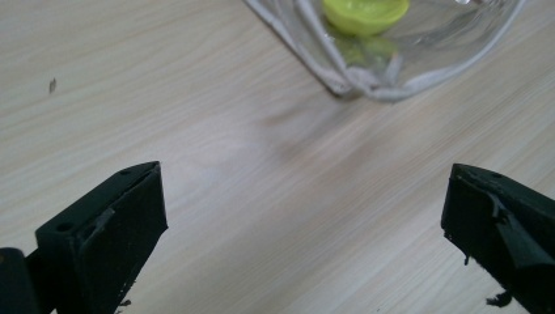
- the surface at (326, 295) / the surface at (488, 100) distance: 24.4 cm
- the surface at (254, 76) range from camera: 26.8 cm
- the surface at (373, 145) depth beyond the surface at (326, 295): 5.3 cm
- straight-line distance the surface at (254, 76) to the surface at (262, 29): 6.3 cm
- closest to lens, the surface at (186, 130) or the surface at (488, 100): The surface at (186, 130)
